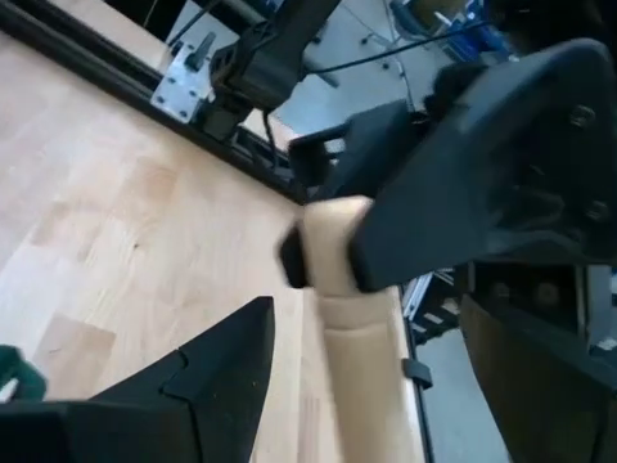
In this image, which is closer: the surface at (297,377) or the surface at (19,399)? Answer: surface at (19,399)
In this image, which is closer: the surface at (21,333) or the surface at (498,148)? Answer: surface at (498,148)
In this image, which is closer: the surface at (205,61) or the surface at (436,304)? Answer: surface at (205,61)
